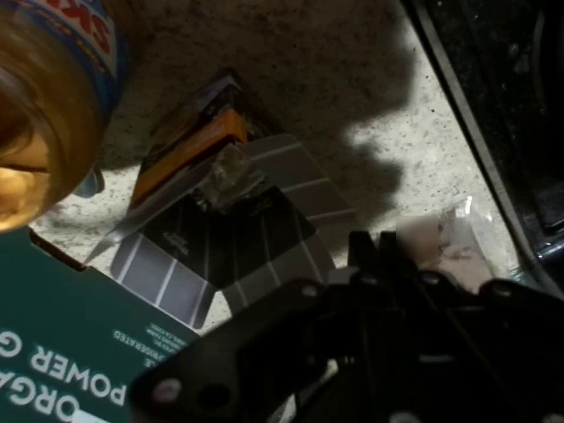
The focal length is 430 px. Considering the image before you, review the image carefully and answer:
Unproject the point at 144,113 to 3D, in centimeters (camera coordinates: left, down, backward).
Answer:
(11.1, -8.0, -35.2)

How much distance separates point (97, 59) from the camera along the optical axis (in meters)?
0.214

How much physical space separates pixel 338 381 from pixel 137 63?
0.305m

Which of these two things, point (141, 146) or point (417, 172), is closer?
point (141, 146)

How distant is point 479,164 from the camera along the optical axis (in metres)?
0.421

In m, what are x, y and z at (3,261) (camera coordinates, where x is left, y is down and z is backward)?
(0.229, 0.041, -0.363)

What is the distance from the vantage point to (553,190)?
1.289 feet

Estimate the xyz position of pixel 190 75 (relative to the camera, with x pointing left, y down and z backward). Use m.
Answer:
(0.071, -0.106, -0.338)

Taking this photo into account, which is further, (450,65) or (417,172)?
(417,172)

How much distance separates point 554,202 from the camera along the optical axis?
40.3cm

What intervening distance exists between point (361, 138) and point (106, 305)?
0.294 metres

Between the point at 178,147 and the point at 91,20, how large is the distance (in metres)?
0.084

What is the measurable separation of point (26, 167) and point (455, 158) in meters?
0.354

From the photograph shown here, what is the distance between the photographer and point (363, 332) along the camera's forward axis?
0.096m

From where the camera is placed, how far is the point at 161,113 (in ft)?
1.161

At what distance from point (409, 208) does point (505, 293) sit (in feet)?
1.109

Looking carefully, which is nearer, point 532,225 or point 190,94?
point 190,94

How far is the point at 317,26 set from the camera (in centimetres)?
32.5

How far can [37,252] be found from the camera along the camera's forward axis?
15.64 inches

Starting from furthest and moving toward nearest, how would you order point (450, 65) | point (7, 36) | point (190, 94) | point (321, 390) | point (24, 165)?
1. point (190, 94)
2. point (450, 65)
3. point (24, 165)
4. point (7, 36)
5. point (321, 390)

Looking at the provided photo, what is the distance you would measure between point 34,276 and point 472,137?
0.401 metres

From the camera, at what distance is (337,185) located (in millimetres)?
418

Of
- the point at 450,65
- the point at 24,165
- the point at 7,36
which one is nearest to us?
the point at 7,36
